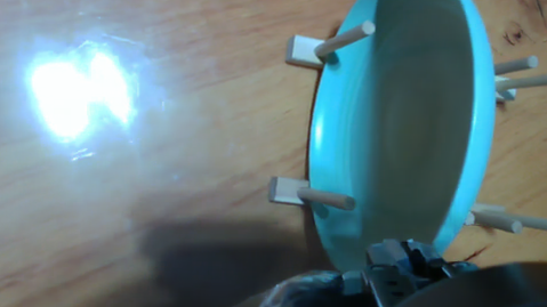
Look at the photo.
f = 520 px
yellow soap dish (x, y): Not in view
camera depth of the spot at pixel 114,182: 38.2 cm
the spot at pixel 410,97 observed depth: 33.5 cm
pixel of the dish: 407,114
